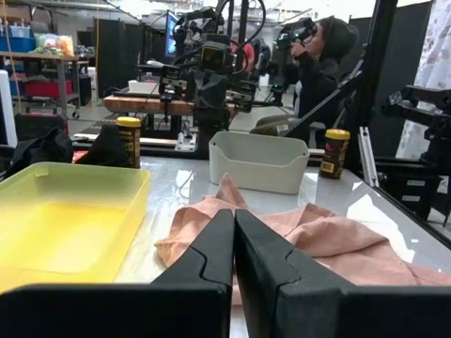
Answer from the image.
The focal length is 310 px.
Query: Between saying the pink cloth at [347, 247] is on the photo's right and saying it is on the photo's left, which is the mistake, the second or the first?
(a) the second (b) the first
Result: (a) the second
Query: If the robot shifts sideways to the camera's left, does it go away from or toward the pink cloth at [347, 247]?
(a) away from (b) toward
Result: (a) away from
